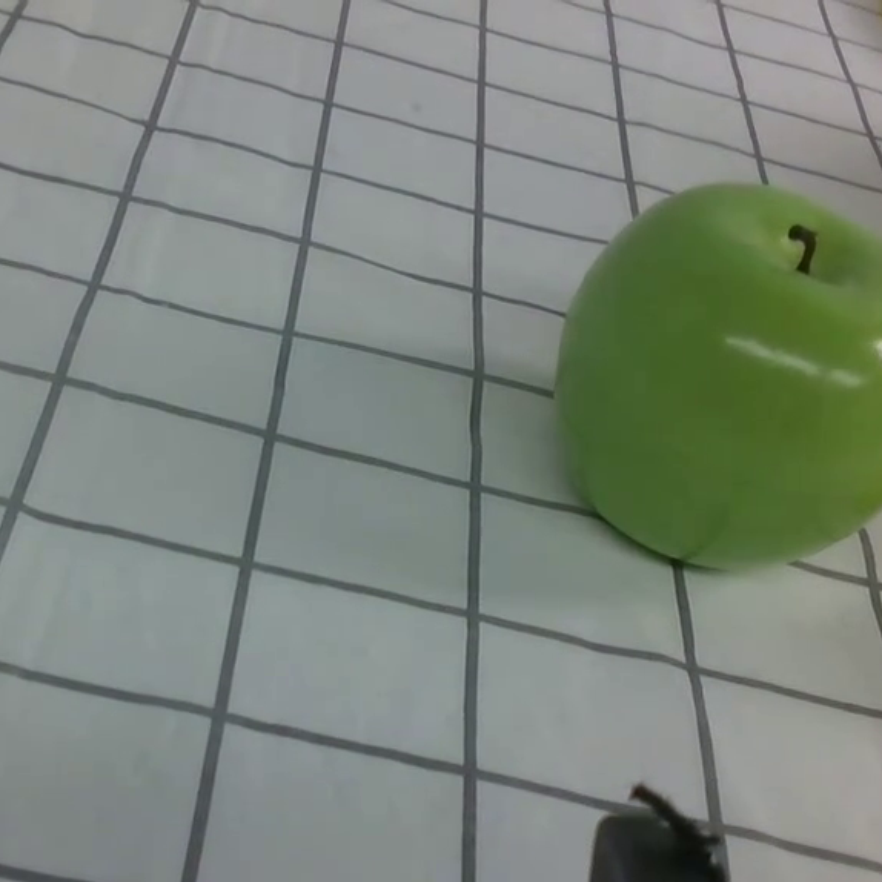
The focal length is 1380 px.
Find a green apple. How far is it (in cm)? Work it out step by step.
Location: (759, 335)
Opposite edges: (661, 552), (830, 214)
Size in pixels = √((830 − 661)² + (552 − 214)²) = 378 px
True size ≈ 7.9 cm
Depth = focal length × true size ÷ size in pixels = 1380 × 7.9 ÷ 378 = 28.8 cm
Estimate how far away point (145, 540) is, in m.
0.283
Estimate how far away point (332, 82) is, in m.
0.442
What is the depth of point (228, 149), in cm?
39.8
